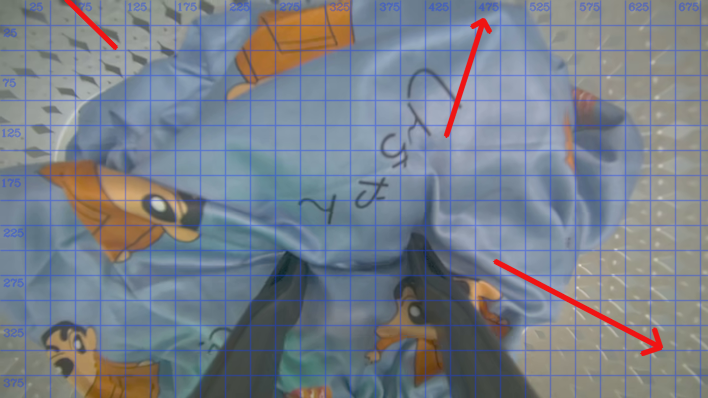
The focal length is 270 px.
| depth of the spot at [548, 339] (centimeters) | 16 |
